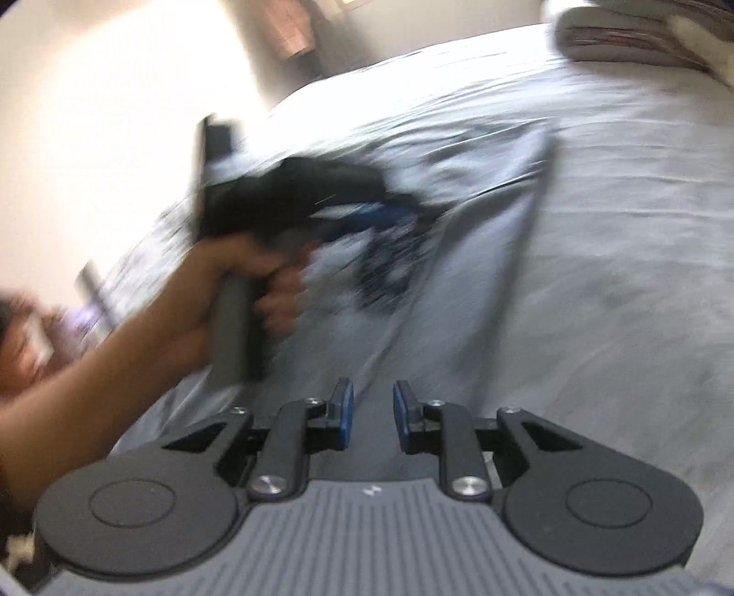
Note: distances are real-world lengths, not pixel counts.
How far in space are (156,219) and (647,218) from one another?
130.4 cm

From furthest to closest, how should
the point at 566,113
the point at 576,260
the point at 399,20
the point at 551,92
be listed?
the point at 399,20, the point at 551,92, the point at 566,113, the point at 576,260

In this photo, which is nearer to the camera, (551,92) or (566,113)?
(566,113)

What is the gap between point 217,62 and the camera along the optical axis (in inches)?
65.53

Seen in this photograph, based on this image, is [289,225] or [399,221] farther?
[399,221]

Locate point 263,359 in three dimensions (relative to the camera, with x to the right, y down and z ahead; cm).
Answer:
(-6.3, 3.3, 19.4)

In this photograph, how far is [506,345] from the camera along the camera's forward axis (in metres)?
0.180

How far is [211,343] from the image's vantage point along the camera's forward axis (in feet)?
0.614

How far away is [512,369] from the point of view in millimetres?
169

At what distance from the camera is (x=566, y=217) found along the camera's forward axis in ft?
0.721

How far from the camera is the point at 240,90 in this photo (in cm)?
185.0

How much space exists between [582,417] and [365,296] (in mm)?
177

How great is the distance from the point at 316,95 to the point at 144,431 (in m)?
1.447

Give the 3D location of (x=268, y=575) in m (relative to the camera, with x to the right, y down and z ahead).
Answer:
(-0.015, 0.039, 0.036)

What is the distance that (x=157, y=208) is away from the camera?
1.520m

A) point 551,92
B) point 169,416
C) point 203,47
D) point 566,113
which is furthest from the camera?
point 203,47

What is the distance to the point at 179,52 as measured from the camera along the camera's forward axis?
1.426 m

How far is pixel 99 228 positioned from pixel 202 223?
167.2 cm

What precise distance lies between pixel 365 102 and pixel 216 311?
76.4 centimetres

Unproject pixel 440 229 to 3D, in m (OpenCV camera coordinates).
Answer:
(0.058, -0.062, 0.273)

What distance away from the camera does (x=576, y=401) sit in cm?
14.1

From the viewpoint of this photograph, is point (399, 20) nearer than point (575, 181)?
No

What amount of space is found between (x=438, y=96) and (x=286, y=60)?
2.272 meters
